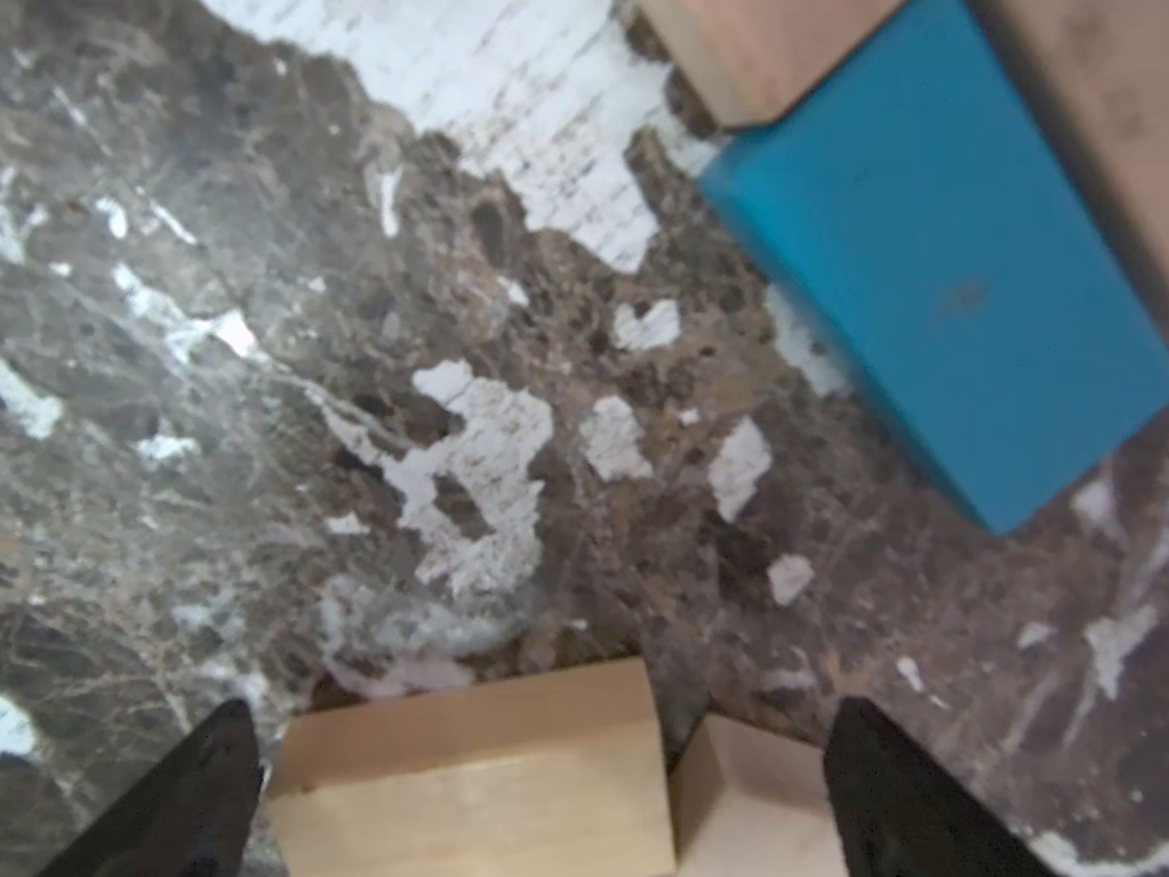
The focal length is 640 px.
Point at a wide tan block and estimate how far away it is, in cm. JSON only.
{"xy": [469, 798], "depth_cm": 9.8}
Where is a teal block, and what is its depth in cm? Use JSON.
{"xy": [902, 201], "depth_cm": 7.4}
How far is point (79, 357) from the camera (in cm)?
8.9
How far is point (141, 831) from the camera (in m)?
0.07
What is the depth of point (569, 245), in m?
0.09
